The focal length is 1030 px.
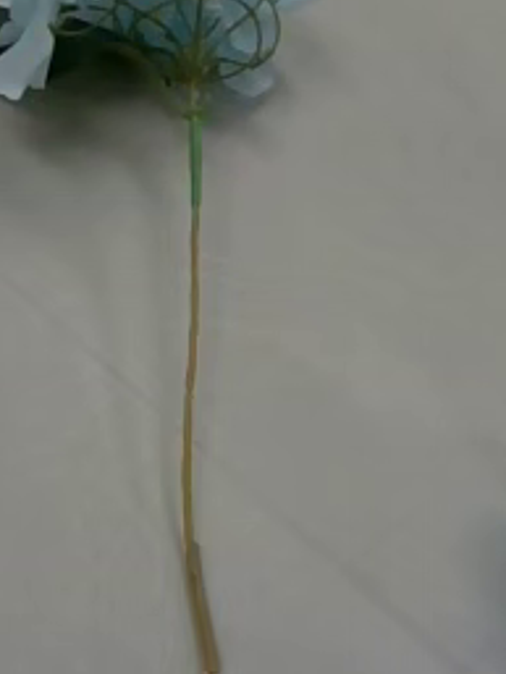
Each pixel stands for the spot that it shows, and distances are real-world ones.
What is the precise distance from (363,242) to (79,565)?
0.182 metres

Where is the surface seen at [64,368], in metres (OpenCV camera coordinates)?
(-0.063, 0.009, 0.354)

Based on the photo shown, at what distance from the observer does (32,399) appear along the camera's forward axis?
344 millimetres

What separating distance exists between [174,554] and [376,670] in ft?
0.226

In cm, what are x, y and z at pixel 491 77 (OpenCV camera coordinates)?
(12.7, -13.8, 53.0)

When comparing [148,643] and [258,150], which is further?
[258,150]

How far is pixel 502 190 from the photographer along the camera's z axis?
18.67 inches

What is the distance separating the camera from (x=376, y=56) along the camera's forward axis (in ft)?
1.674

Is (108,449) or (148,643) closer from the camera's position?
(148,643)

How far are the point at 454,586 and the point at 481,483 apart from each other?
0.042m

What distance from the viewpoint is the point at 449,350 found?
0.408 meters

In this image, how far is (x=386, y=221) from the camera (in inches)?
17.36

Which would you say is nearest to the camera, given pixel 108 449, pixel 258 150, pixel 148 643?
pixel 148 643

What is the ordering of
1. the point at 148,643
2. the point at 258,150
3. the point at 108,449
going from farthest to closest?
the point at 258,150 > the point at 108,449 > the point at 148,643

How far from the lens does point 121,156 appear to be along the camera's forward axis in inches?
16.54

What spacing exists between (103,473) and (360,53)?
0.273m

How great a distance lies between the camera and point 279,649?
0.320 meters

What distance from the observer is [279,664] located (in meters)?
0.317

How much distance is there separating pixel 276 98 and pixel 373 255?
0.097m

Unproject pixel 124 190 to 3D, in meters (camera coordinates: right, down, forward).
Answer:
(-0.051, -0.059, 0.408)

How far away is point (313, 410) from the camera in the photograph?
0.373 meters

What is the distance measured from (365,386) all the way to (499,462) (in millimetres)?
55

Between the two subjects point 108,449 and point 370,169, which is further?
point 370,169
